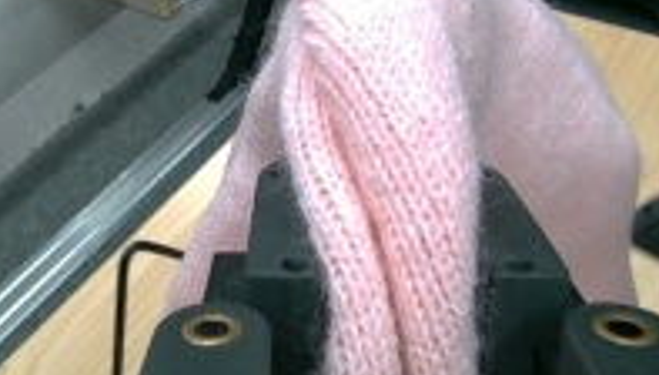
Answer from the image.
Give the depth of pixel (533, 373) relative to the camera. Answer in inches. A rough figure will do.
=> 3 in
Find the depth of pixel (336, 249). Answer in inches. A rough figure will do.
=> 3 in
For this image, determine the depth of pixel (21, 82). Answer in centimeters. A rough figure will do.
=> 156 cm
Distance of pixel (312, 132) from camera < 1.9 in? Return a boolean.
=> False
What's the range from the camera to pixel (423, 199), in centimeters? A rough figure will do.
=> 8 cm
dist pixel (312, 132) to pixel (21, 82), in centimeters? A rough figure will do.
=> 164 cm
